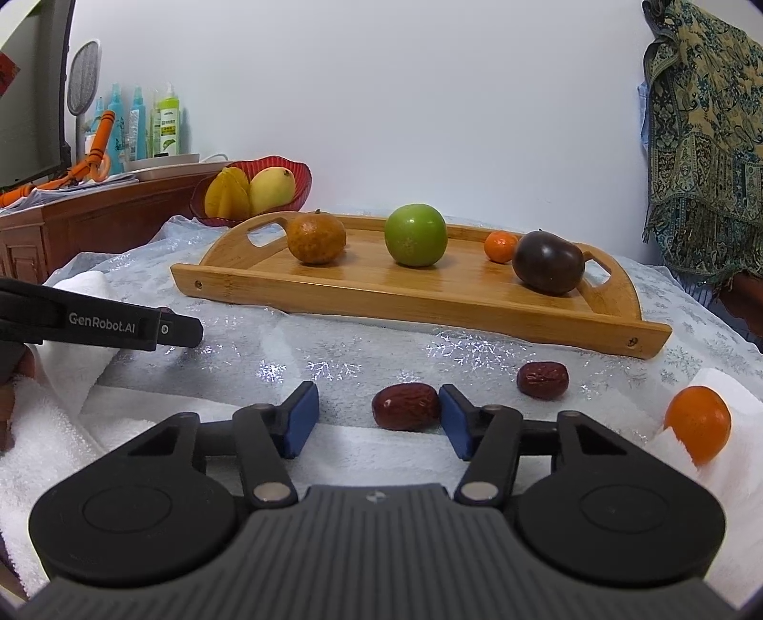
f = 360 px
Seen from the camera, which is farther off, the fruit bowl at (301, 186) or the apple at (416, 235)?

The fruit bowl sits farther back.

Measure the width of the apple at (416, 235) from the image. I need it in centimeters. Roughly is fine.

Around 6 centimeters, I'd say.

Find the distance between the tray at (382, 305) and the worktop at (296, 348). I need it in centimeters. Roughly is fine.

About 6 centimeters apart.

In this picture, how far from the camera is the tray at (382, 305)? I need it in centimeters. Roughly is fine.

Looks like 22 centimeters.

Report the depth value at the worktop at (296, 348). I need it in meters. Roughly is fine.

Depth: 0.21 meters.

